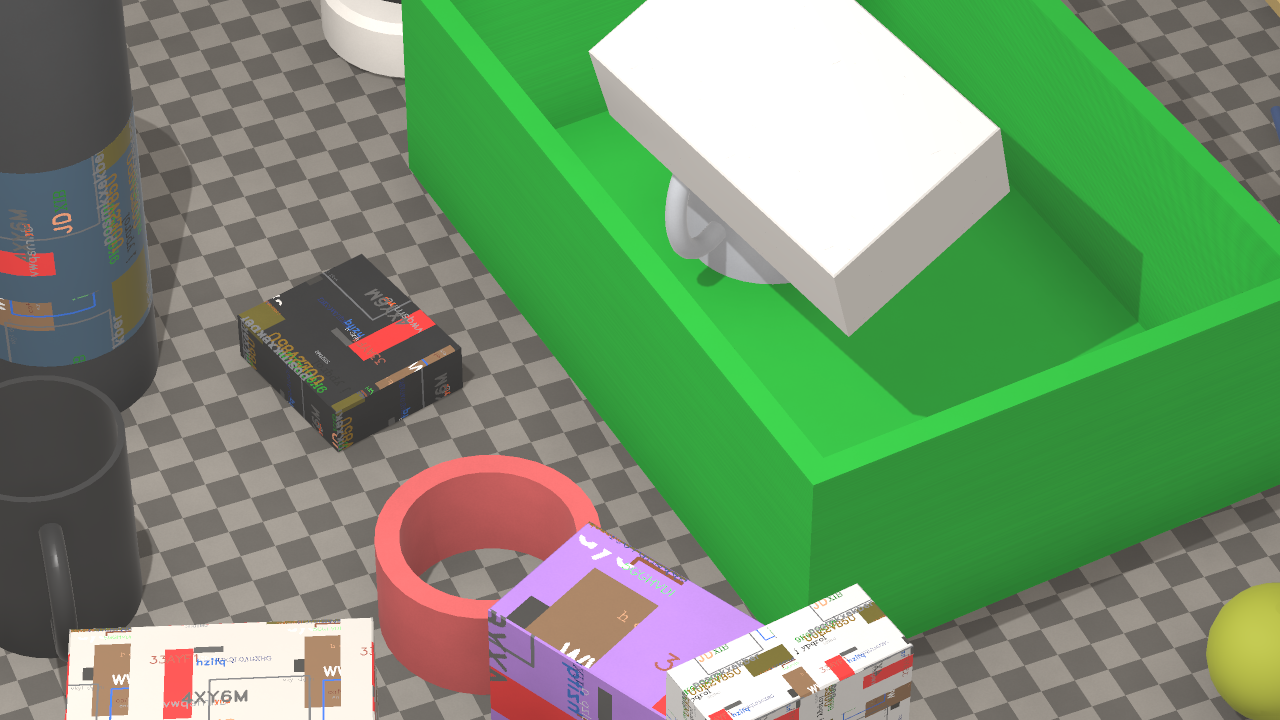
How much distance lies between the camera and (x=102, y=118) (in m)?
1.842

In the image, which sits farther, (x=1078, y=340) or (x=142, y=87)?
(x=142, y=87)

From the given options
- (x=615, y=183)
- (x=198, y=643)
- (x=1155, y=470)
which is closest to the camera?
(x=198, y=643)

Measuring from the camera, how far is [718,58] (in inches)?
74.16

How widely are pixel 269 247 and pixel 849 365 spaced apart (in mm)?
285

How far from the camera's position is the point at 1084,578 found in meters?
1.883

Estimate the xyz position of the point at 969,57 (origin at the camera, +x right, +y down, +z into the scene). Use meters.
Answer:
(0.159, -0.146, 2.061)

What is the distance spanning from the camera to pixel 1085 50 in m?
1.957

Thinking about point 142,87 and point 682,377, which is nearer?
point 682,377

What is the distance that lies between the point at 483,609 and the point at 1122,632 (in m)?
0.282

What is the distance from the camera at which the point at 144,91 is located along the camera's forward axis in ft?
6.955

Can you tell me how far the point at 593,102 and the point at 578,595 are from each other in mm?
406

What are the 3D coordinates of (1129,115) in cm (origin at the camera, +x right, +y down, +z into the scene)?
(22.1, -11.1, 193.7)

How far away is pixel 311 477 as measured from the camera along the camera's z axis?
1.927 meters

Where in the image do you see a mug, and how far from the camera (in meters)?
(69,532), 1.799 meters

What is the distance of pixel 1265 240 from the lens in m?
1.865

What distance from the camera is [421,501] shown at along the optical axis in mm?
1855

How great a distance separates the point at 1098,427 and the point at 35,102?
0.473m
